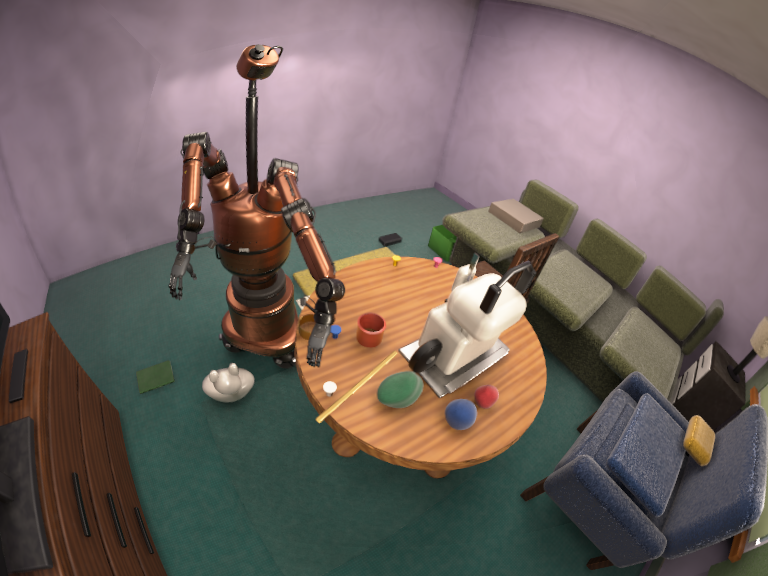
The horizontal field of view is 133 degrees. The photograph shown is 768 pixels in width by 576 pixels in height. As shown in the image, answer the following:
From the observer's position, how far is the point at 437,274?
1681 millimetres

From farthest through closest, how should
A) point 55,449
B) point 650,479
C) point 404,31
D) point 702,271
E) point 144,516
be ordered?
point 404,31 > point 702,271 > point 144,516 > point 650,479 > point 55,449

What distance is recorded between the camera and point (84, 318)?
1.841m

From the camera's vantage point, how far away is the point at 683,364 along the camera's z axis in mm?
2232

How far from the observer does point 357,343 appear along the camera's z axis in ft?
4.157

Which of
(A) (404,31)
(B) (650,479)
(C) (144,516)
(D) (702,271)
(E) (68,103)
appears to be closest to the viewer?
(B) (650,479)

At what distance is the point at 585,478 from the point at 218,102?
3.411 m

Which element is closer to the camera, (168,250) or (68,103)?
(68,103)

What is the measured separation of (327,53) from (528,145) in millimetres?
2247

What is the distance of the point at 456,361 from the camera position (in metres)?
1.131

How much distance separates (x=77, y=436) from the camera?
0.813m

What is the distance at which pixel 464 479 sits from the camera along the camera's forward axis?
158.1 centimetres

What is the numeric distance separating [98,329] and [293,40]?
9.177ft

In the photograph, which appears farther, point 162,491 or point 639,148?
point 639,148

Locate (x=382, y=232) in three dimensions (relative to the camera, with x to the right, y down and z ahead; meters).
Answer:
(-0.015, -0.563, 3.321)

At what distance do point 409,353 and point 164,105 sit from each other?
2571mm

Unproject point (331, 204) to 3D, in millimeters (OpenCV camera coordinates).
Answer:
(-591, -940, 3609)

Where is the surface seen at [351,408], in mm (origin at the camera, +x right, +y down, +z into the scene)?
(-109, 403, 1052)

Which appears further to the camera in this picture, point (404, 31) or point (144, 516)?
point (404, 31)

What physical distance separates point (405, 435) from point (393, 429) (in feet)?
0.146

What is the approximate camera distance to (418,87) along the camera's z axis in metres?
3.221

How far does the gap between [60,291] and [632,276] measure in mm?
5047

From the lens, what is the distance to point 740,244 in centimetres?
157.1
